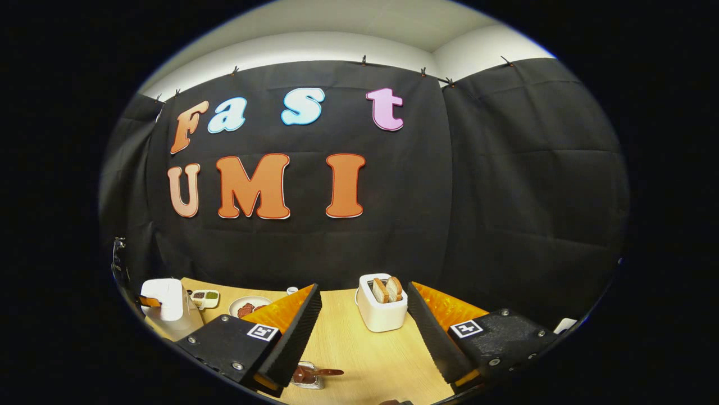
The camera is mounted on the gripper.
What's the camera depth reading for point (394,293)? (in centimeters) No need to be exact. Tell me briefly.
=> About 45 centimeters.
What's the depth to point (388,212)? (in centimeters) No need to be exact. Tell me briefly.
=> 82 centimeters or so.
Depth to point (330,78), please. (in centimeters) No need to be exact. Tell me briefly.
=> Estimated at 66 centimeters.
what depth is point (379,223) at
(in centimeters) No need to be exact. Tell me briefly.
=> Around 82 centimeters.
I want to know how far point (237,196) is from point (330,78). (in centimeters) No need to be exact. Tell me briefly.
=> That's roughly 78 centimeters.
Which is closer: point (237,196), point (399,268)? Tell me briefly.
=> The closer one is point (237,196).
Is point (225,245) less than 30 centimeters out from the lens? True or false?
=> false
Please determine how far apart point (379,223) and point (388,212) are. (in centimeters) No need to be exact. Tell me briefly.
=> Just about 7 centimeters.
